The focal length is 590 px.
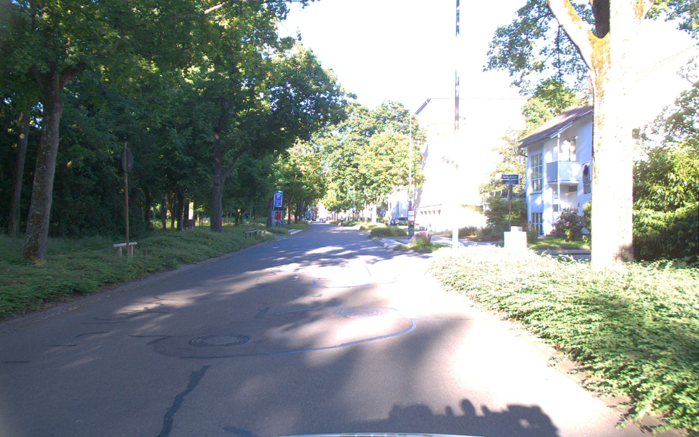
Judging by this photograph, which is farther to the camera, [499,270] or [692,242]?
[692,242]

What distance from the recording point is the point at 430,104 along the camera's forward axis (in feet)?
237

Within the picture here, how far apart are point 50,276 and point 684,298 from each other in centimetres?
993

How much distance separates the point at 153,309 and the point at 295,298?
2.62 m

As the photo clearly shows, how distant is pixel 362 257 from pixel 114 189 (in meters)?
14.2

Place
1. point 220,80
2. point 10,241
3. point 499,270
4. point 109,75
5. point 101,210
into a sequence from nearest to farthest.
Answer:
point 499,270 → point 109,75 → point 10,241 → point 220,80 → point 101,210

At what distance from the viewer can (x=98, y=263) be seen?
1350cm

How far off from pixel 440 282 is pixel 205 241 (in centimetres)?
1249

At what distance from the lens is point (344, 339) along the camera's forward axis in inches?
293

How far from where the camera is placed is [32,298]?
9.25m

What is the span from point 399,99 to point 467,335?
203ft

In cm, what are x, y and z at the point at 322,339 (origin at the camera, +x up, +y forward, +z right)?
(-148, 730, -41)

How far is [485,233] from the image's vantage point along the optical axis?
35.2 metres

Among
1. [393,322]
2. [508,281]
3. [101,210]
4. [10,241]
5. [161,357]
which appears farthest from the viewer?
[101,210]

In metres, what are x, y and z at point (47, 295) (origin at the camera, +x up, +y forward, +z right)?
(-1.29, 9.85, -5.16)

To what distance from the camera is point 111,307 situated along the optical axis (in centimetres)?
1033

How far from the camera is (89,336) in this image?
7.85 metres

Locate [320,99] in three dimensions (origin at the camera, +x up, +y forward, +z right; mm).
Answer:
(5227, 27857, -1626)

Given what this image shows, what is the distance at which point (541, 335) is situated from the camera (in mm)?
7122

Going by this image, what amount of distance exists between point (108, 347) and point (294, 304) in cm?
374

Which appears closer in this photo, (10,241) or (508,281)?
(508,281)

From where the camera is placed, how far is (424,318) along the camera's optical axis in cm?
900

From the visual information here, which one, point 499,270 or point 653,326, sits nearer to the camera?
point 653,326
